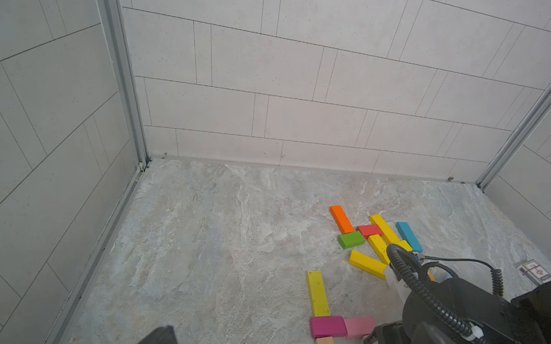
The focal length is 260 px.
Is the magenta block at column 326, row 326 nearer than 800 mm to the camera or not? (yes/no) Yes.
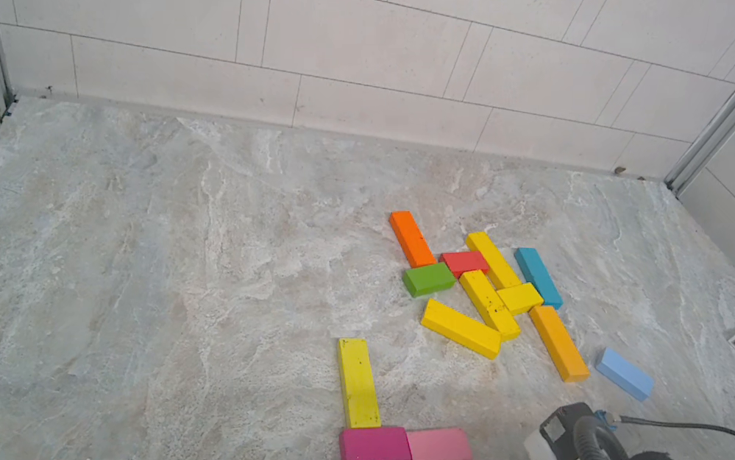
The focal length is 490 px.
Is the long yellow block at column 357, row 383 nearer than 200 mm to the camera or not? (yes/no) No.
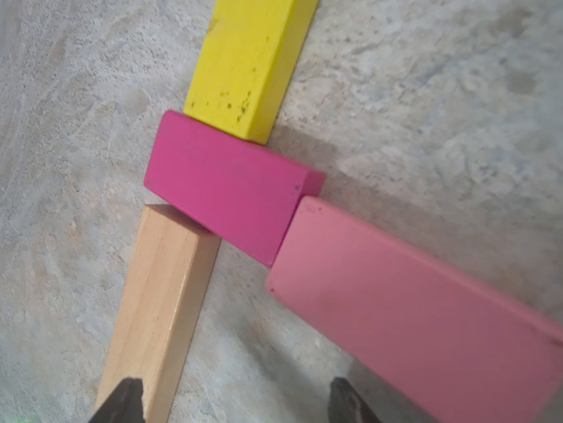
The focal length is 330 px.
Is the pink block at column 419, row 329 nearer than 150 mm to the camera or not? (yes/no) Yes.
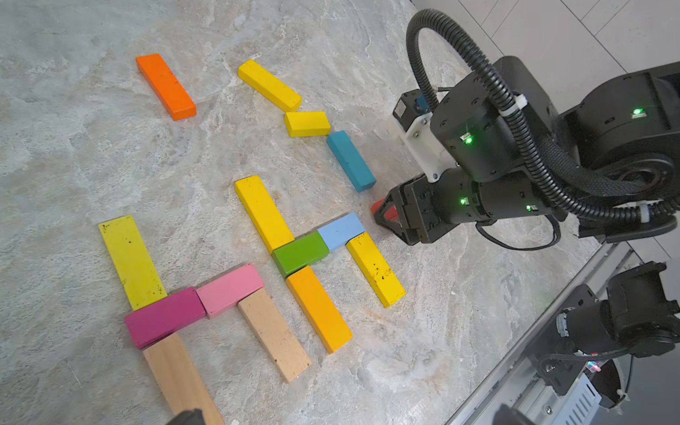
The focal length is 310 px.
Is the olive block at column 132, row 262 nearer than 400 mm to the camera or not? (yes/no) Yes.
